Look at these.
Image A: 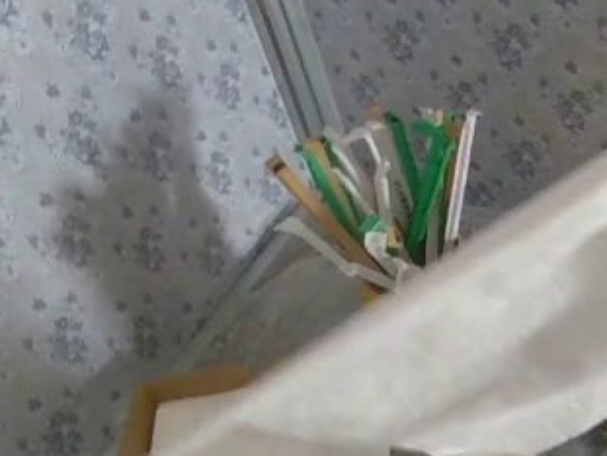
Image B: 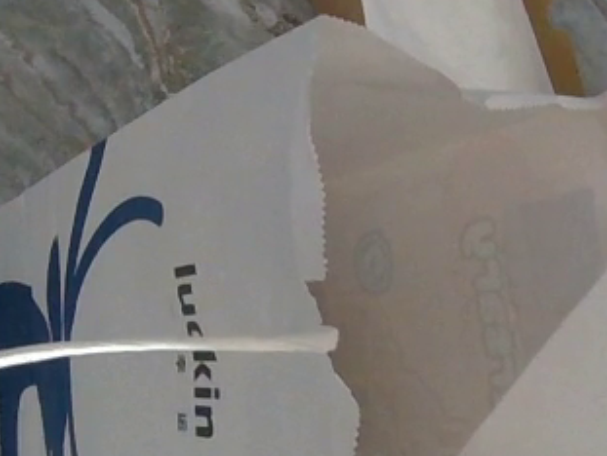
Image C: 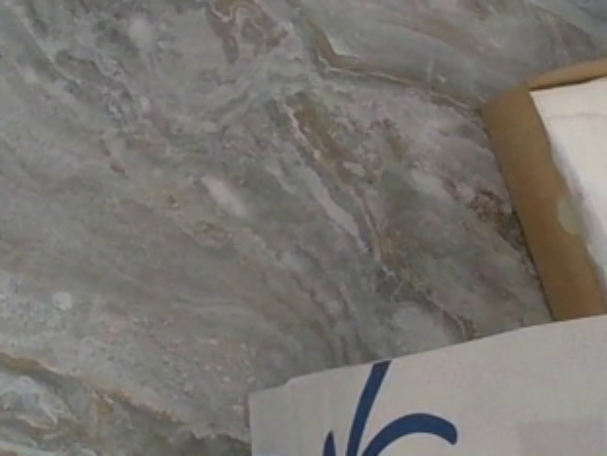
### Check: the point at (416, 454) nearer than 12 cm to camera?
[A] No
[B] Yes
A

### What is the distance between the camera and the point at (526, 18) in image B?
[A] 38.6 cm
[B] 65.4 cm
B

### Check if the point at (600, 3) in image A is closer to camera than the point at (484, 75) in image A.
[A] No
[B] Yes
B

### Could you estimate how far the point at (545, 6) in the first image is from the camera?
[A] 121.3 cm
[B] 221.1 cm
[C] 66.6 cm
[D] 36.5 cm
C

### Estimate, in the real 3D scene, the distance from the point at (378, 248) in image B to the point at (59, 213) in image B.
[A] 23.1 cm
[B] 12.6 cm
B

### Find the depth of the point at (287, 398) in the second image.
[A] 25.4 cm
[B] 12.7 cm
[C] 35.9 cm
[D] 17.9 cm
D

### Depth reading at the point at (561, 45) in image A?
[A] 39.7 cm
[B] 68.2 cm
B

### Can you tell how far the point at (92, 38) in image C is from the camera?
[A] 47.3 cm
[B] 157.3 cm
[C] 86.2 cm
A

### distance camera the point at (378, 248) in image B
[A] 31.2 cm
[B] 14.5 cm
A

